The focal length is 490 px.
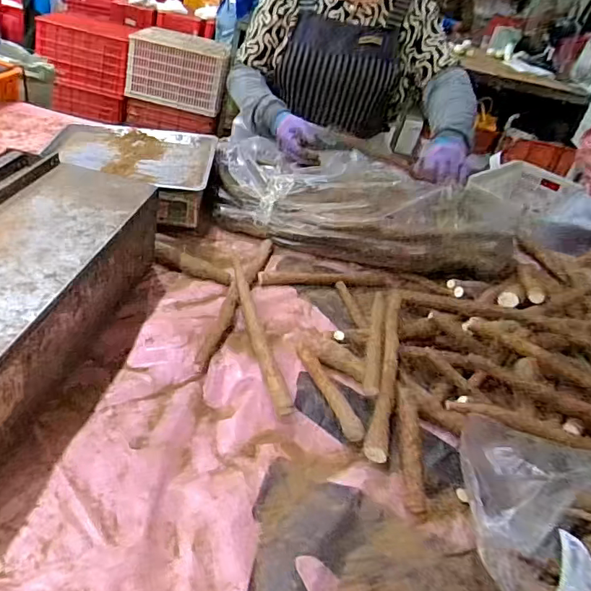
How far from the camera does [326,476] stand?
62.4cm

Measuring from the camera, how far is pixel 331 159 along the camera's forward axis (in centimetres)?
111.6

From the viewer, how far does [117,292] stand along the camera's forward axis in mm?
688

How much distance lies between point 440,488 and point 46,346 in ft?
1.55

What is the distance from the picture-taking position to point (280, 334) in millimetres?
775

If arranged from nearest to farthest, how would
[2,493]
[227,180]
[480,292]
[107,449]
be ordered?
[2,493]
[107,449]
[480,292]
[227,180]

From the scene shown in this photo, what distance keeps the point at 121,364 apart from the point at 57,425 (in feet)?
0.38

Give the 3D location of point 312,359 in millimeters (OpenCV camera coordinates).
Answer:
(19, 86, 723)

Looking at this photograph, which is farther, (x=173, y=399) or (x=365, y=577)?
(x=173, y=399)

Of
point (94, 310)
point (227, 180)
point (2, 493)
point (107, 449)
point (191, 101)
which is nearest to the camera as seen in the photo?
point (2, 493)

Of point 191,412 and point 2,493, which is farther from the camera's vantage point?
point 191,412

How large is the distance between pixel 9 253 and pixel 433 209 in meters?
0.67

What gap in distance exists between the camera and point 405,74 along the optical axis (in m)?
1.08

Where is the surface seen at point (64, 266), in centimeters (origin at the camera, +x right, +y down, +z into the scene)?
(-27.0, -3.4, 54.7)

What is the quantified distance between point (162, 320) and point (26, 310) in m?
0.25

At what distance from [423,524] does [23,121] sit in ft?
3.89

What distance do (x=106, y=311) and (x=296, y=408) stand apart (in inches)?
11.38

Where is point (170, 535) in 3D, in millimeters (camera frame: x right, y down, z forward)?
(-129, 237, 519)

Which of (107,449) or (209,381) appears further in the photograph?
(209,381)

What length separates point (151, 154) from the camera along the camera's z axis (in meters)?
0.93

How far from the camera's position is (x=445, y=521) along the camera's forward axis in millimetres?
609

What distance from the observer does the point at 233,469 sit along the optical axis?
594 mm

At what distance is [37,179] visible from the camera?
26.40 inches
